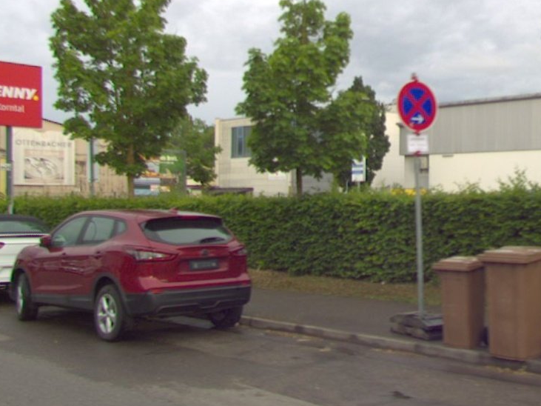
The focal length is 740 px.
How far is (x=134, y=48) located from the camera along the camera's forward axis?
19.5m

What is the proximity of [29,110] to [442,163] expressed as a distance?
116 feet

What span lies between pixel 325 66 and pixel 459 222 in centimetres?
447

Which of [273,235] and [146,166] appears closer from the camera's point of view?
[273,235]

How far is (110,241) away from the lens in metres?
9.55

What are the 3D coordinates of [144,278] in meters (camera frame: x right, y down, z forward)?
(-1.42, 0.86, 9.06)

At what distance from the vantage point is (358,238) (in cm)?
1280

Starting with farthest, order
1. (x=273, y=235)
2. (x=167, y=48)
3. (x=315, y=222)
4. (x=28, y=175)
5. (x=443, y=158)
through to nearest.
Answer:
(x=443, y=158) → (x=28, y=175) → (x=167, y=48) → (x=273, y=235) → (x=315, y=222)

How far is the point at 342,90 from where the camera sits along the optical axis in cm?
1454

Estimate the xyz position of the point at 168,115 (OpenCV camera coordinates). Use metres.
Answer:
(-2.51, -2.16, 19.60)

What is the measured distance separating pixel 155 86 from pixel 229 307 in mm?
11791

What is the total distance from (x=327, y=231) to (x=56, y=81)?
9.59 m

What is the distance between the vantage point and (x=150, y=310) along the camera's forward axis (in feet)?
29.7

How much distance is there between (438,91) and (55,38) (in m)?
13.6

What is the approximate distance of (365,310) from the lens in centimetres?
1038

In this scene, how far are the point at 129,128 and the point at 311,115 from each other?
6.68 metres

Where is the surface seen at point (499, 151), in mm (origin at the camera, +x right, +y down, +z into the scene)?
(16314, -3604, 50765)

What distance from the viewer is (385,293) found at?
1166cm

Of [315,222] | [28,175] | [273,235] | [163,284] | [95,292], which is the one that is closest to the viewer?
[163,284]

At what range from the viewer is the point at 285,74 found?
13703 mm

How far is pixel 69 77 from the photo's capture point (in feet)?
63.7

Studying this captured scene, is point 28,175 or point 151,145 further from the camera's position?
point 28,175

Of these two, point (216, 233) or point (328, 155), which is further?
point (328, 155)
